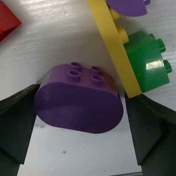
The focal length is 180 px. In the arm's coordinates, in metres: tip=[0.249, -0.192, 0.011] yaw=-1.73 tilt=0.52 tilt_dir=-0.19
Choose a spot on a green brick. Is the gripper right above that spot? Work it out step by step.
Green brick: at (147, 61)
Going straight down, the gripper lands at: (81, 89)
Error right in the image ≈ 0.042 m
Error up in the image ≈ 0.035 m
Image right, in the arm's axes = (cos(yaw), sin(yaw)) = (cos(-1.73), sin(-1.73)) = (-0.159, -0.987)
Image up, in the arm's axes = (-sin(yaw), cos(yaw)) = (0.987, -0.159)
Move = error right * image right + error up * image up = 0.042 * (-0.159, -0.987) + 0.035 * (0.987, -0.159) = (0.028, -0.047) m
New position = tip + move = (0.249, -0.192) + (0.028, -0.047) = (0.277, -0.239) m
Distance to move = sqrt(0.028^2 + (-0.047)^2) = 0.055 m
Lined up (within 0.02 m)? 0.055 >= 0.02, so no
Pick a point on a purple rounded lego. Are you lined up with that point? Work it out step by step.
Purple rounded lego: at (79, 104)
Going straight down, the gripper lands at: (81, 89)
Error right in the image ≈ -0.001 m
Error up in the image ≈ 0.005 m (as if seen from straight overhead; perspective puts the point's pixel below the landing spot)
Image right, in the arm's axes = (cos(yaw), sin(yaw)) = (cos(-1.73), sin(-1.73)) = (-0.159, -0.987)
Image up, in the arm's axes = (-sin(yaw), cos(yaw)) = (0.987, -0.159)
Move = error right * image right + error up * image up = -0.001 * (-0.159, -0.987) + 0.005 * (0.987, -0.159) = (0.005, 0.000) m
New position = tip + move = (0.249, -0.192) + (0.005, 0.000) = (0.254, -0.192) m
Distance to move = sqrt(0.005^2 + 0.000^2) = 0.005 m
Lined up (within 0.02 m)? 0.005 < 0.02, so yes
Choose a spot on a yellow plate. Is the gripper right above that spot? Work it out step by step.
Yellow plate: at (102, 19)
Going straight down, the gripper lands at: (81, 89)
Error right in the image ≈ 0.013 m
Error up in the image ≈ 0.061 m
Image right, in the arm's axes = (cos(yaw), sin(yaw)) = (cos(-1.73), sin(-1.73)) = (-0.159, -0.987)
Image up, in the arm's axes = (-sin(yaw), cos(yaw)) = (0.987, -0.159)
Move = error right * image right + error up * image up = 0.013 * (-0.159, -0.987) + 0.061 * (0.987, -0.159) = (0.058, -0.023) m
New position = tip + move = (0.249, -0.192) + (0.058, -0.023) = (0.307, -0.215) m
Distance to move = sqrt(0.058^2 + (-0.023)^2) = 0.062 m
Lined up (within 0.02 m)? 0.062 >= 0.02, so no
